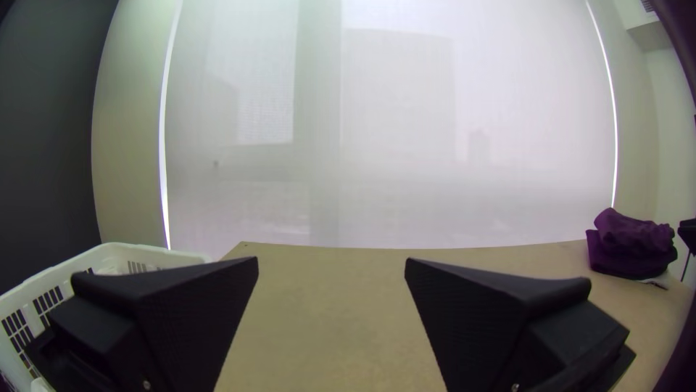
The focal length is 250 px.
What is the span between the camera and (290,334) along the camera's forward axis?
9.43 inches

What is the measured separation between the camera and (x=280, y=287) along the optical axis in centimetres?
33.0

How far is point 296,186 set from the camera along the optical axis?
67.7 centimetres

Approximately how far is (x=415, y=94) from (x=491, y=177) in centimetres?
32.8

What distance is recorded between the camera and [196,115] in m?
0.659

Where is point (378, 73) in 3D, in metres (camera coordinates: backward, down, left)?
(-0.602, -0.340, -0.128)

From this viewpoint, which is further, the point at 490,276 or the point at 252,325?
the point at 252,325

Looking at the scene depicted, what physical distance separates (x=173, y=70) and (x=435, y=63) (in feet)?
2.708

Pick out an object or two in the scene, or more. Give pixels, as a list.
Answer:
- dark wall [46,139]

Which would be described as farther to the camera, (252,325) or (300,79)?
(300,79)

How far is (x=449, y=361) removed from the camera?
0.218ft

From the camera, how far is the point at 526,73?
1.786 ft

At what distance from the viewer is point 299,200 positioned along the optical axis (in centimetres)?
68.4

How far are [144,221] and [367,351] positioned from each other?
0.936 metres

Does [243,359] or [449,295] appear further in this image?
[243,359]

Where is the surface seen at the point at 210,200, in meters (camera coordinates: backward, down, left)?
(-0.707, 0.000, 0.368)

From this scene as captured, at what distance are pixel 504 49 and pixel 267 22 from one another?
2.422 ft

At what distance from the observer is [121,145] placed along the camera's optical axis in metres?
0.716
